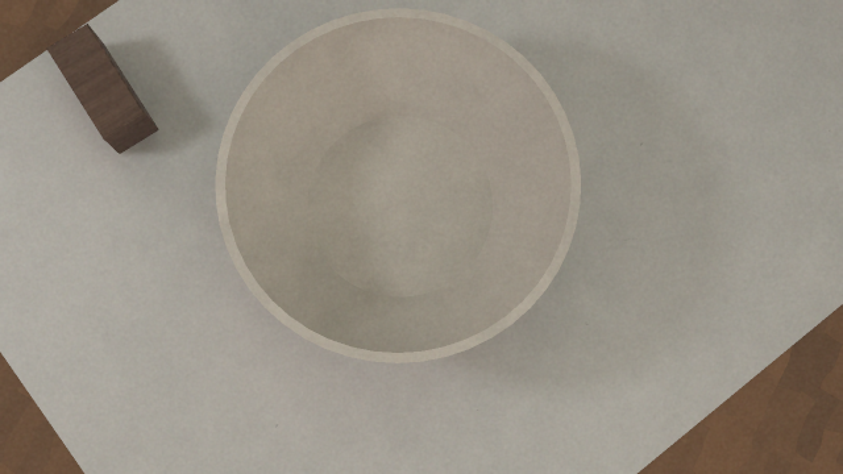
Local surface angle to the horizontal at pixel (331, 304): 56 deg
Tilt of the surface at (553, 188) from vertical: 28 deg
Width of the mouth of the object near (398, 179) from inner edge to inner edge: 0.161 metres
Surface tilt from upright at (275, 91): 26 deg
